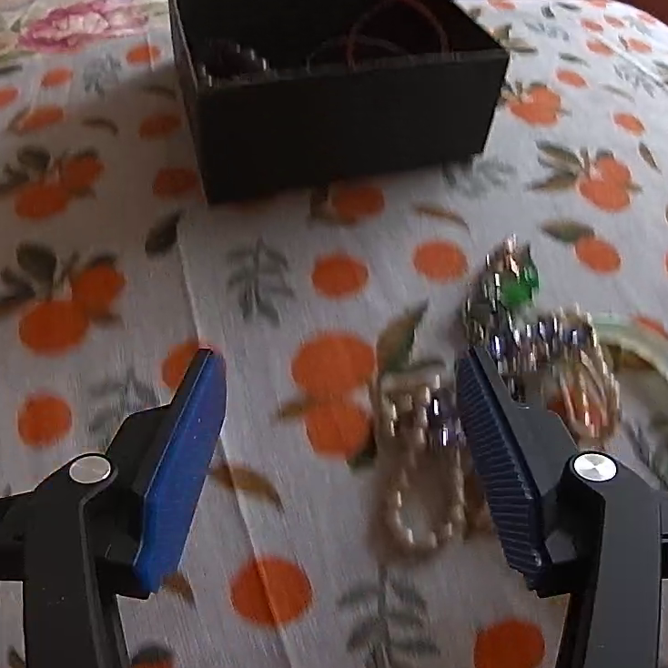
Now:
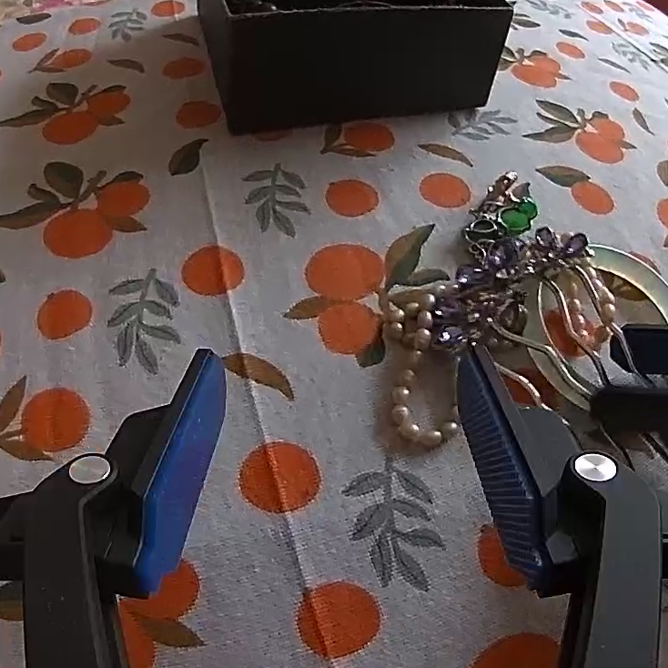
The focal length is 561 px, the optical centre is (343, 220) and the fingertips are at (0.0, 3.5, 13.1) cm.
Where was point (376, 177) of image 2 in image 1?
[365, 249]
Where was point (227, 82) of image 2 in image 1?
[202, 150]
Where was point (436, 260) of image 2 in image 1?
[431, 344]
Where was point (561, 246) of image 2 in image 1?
[563, 336]
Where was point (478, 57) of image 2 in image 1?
[473, 108]
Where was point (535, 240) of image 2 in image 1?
[536, 330]
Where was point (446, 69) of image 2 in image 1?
[439, 123]
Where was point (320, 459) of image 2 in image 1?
[312, 571]
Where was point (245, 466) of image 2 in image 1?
[235, 581]
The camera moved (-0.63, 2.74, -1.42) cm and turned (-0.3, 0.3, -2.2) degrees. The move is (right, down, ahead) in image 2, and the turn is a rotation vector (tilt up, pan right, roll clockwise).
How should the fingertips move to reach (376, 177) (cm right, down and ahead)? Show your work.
Same point in image 1: (365, 249)
Lens distortion: small
Without the rotation = (365, 249) rotated by (0.3, -0.3, 2.2) degrees = (361, 247)
Shift in y = 247 − 177 = 70 px
Pixels from centre = 247 − 220 = 27 px
Depth = (focal length × move down − pixels from centre × move ahead) ÷ shift = (561 × 2.74 − 27 × (-1.42)) ÷ 70 = (1537.14 − (-38.34)) ÷ 70 = 1575.48 ÷ 70 = 22.5 cm
Right of the camera = (x − centre x) × depth ÷ focal length = (376 − 343) × 22.5 ÷ 561 = 1.3 cm
Down from the camera = (y − centre y) × depth ÷ focal length = (177 − 220) × 22.5 ÷ 561 = -1.7 cm
From the fingertips = (right, down, depth) − fingertips = (1.3, -1.7, 22.5) − (0.0, 3.5, 13.1) = (1.3, -5.2, 9.4) cm
Is that point where the fingertips would close? no
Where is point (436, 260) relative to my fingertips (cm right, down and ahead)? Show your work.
Same point in image 1: (431, 344)
Lens distortion: small
Without the rotation = (431, 344) rotated by (0.3, -0.3, 2.2) degrees = (423, 344)
Shift in y = 344 − 260 = 84 px
Pixels from centre = 344 − 220 = 124 px
Depth = (focal length × move down − pixels from centre × move ahead) ÷ shift = (561 × 2.74 − 124 × (-1.42)) ÷ 84 = (1537.14 − (-176.08)) ÷ 84 = 1713.22 ÷ 84 = 20.4 cm
Right of the camera = (x − centre x) × depth ÷ focal length = (436 − 343) × 20.4 ÷ 561 = 3.4 cm
Down from the camera = (y − centre y) × depth ÷ focal length = (260 − 220) × 20.4 ÷ 561 = 1.5 cm
From the fingertips = (right, down, depth) − fingertips = (3.4, 1.5, 20.4) − (0.0, 3.5, 13.1) = (3.4, -2.0, 7.3) cm
Is that point where the fingertips would close? no
